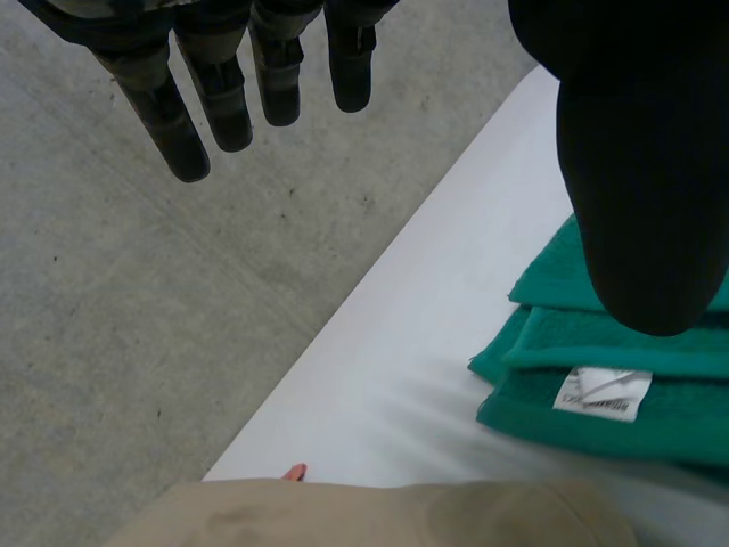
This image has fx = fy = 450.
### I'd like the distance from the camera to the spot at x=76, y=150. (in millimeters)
547

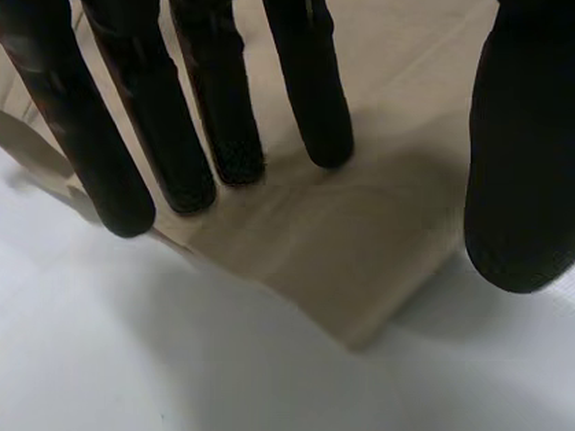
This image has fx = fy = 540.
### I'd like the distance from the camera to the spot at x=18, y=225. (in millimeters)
264

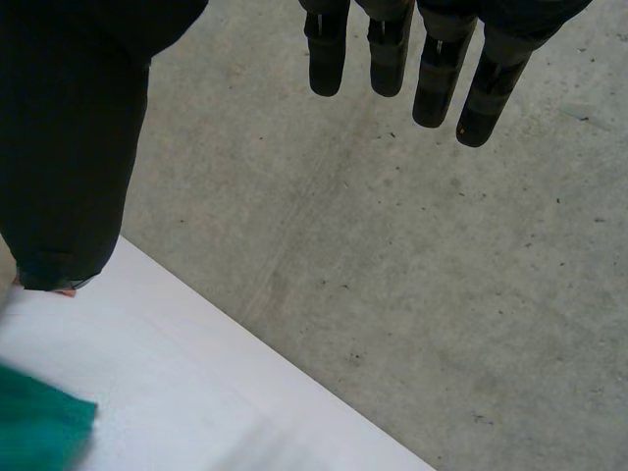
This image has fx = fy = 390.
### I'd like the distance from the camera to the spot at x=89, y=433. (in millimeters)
342

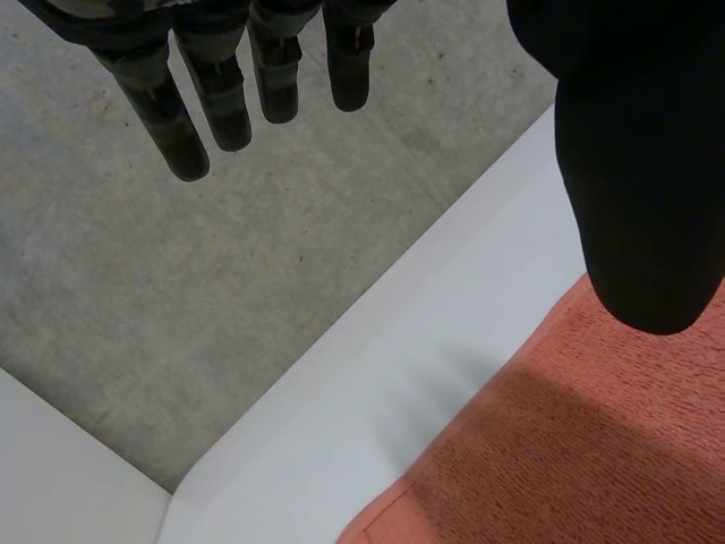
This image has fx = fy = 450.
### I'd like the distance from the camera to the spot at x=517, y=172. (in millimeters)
547

